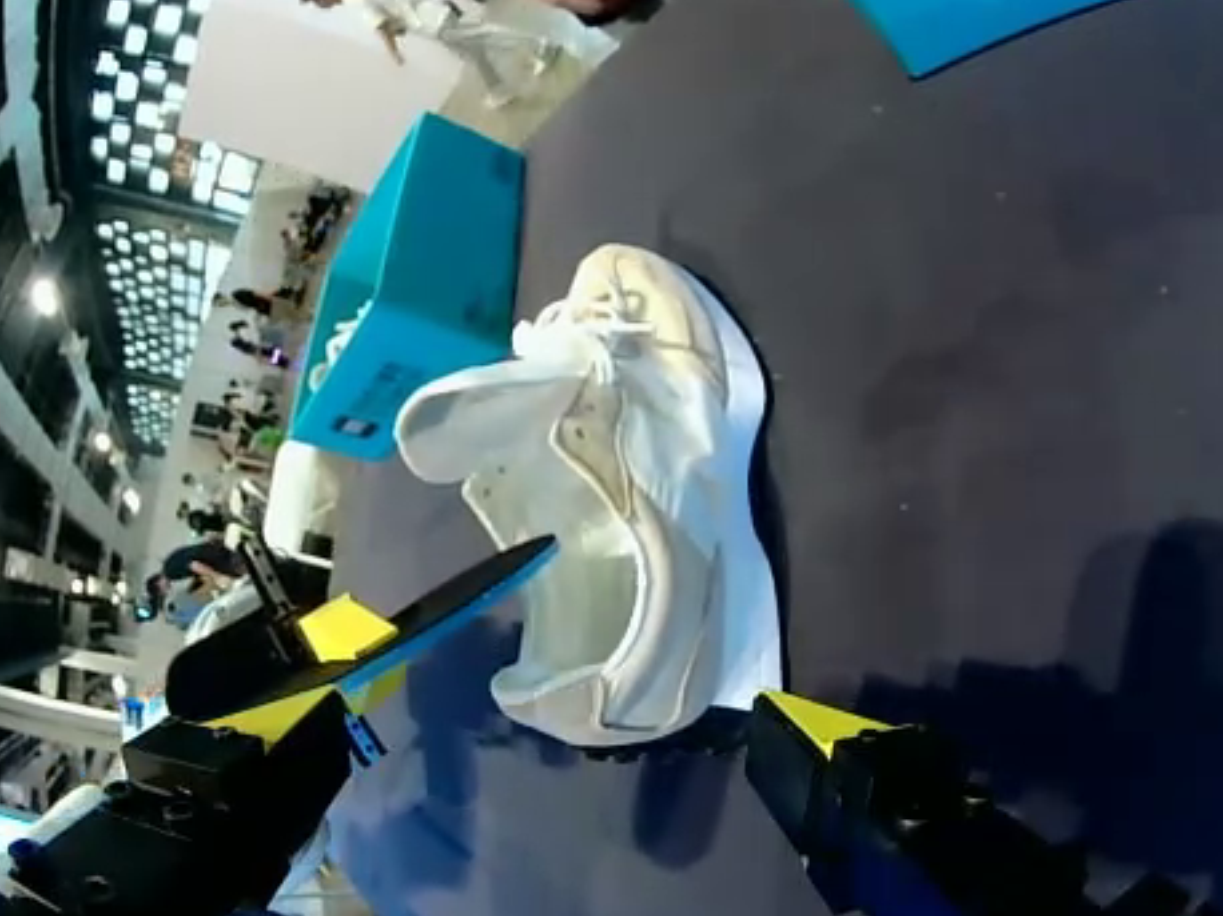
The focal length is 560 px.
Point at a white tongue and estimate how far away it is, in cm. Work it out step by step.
Location: (473, 417)
Opposite edges: (402, 450), (577, 376)
Span in pixels = √((577 − 402)² + (450 − 376)²) = 190 px
Real span ≈ 7.9 cm
Depth = focal length × real span / span in pixels = 560 × 7.9 / 190 = 23.3 cm
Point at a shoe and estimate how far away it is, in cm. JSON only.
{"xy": [604, 439], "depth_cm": 22.0}
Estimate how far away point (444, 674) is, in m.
0.504
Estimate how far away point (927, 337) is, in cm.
20.0
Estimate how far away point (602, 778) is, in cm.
31.1
